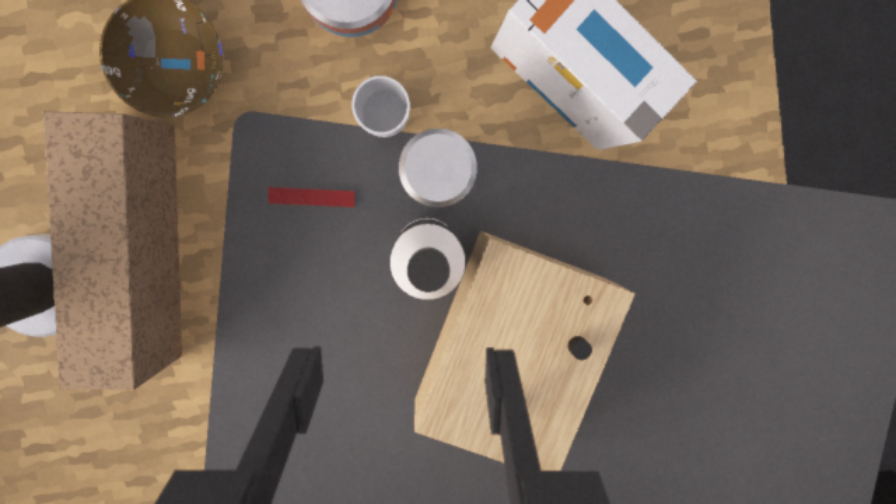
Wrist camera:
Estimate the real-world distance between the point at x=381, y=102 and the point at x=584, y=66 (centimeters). 18 cm
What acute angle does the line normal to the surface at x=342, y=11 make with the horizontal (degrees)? 90 degrees
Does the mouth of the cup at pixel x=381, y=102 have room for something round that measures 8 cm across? no
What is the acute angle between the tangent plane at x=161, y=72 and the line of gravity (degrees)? 90 degrees
